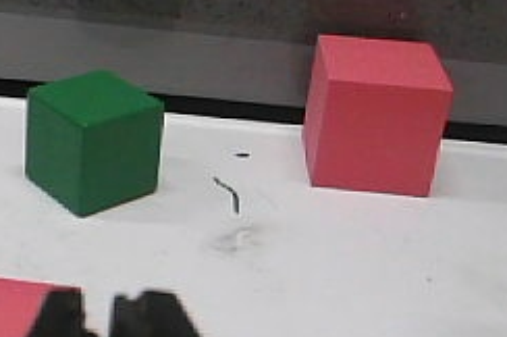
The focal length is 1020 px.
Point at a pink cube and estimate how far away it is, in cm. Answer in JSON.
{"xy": [381, 94], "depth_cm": 48.9}
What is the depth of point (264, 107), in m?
0.581
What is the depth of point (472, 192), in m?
0.523
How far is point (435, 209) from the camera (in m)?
0.505
